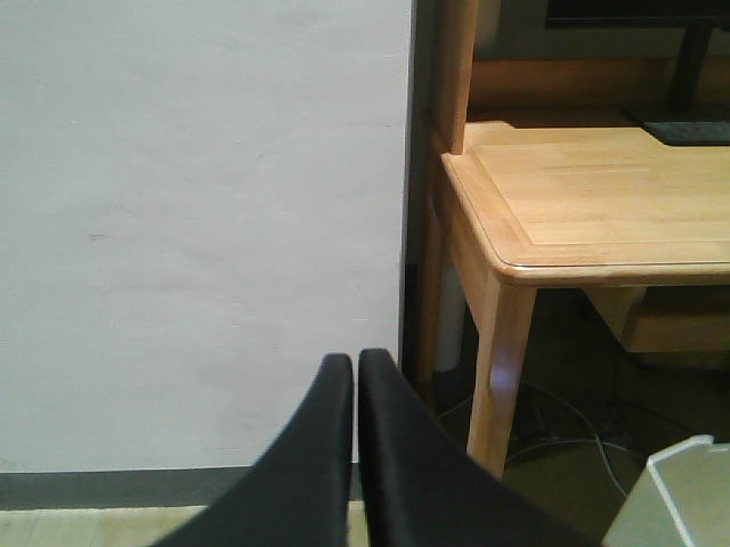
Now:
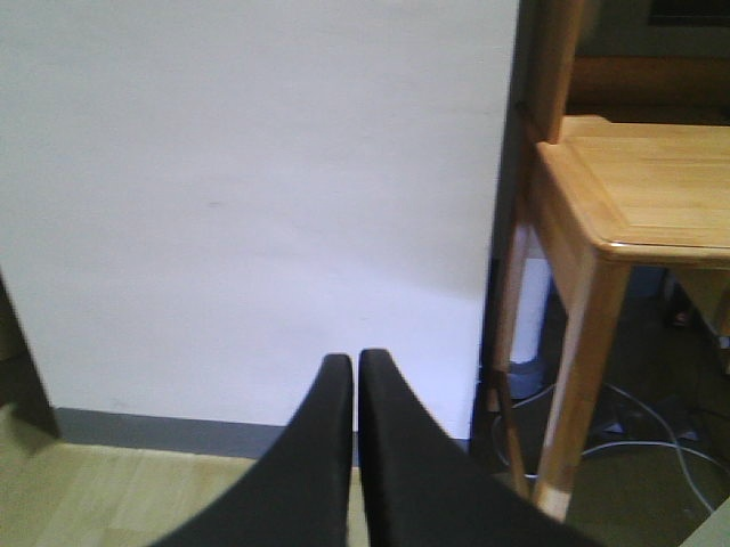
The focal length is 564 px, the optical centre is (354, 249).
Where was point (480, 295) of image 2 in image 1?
[395, 314]
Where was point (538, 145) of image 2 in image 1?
[443, 156]
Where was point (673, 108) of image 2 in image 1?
[574, 111]
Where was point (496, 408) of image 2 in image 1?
hidden
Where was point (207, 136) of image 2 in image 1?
[76, 160]
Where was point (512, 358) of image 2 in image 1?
[436, 368]
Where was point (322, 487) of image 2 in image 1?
on the gripper
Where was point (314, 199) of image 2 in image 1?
[208, 225]
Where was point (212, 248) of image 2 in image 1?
[96, 285]
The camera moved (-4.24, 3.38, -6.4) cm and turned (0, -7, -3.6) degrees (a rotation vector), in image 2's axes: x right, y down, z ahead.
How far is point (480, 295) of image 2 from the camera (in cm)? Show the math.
Same point in image 1: (395, 314)
Lens distortion: small
Corrected for the turn = (395, 314) rotated by (0, 7, 3.6) degrees = (461, 320)
Disparity in y = 320 - 295 = 25 px
Pixels from centre = 320 - 249 = 71 px
Depth = (focal length * move down - pixels from centre * move ahead) / disparity = (564 * 3.38 - 71 * (-6.4)) / 25 = (1906.32 - (-454.4)) / 25 = 2360.72 / 25 = 94.4 cm
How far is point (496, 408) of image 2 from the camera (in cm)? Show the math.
Same point in image 1: hidden, so can't triangulate
Depth ≈ 126.9 cm
